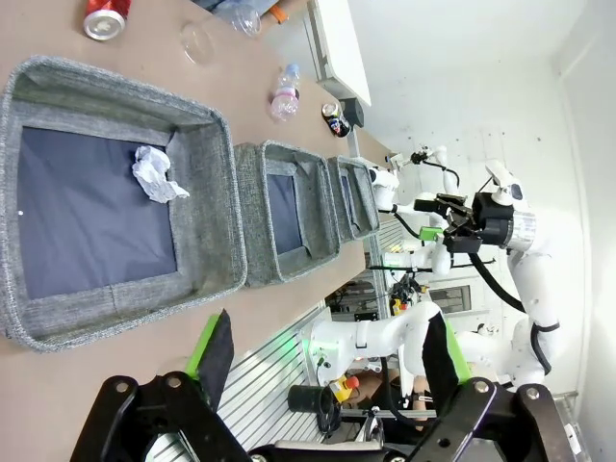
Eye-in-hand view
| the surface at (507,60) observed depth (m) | 2.930 |
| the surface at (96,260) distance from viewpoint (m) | 0.312 |
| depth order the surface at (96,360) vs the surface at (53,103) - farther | surface at (96,360) |
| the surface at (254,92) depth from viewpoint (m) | 0.653 |
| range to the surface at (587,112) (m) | 2.371 |
